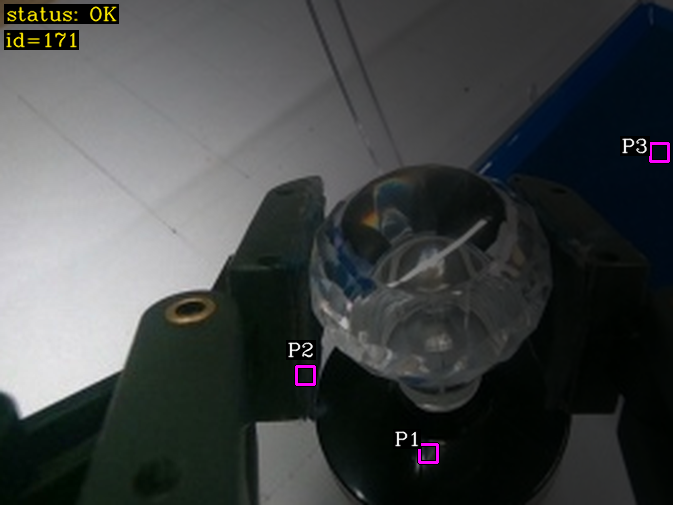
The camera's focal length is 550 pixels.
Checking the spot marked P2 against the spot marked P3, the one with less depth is the spot marked P2.
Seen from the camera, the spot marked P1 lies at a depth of 9.6 centimeters.
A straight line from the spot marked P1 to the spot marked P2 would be 2.9 centimeters long.
